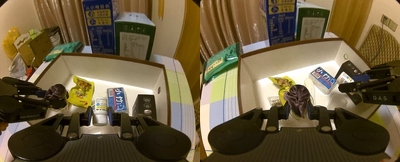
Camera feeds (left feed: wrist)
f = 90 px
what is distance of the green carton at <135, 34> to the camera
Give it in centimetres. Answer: ~23.5 cm
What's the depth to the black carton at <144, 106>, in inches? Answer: ~7.3 in
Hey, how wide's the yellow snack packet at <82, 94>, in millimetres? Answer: ~77 mm
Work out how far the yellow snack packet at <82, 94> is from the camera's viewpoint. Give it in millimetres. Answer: ~299 mm
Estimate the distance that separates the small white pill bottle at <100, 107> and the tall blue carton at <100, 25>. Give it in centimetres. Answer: ~25.4 cm
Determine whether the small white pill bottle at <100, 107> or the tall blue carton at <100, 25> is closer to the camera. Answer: the small white pill bottle
